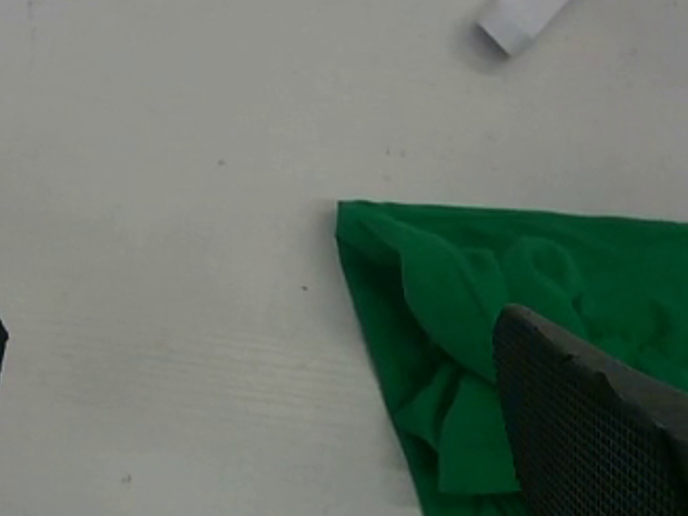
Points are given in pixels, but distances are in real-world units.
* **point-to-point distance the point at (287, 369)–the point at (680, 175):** 25.3 cm.
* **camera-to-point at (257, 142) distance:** 41.0 cm.
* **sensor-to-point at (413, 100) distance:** 44.0 cm.
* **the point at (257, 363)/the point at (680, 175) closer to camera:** The point at (257, 363).
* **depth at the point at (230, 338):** 38.1 cm.
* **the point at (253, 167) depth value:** 40.6 cm.
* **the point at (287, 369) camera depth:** 38.5 cm.
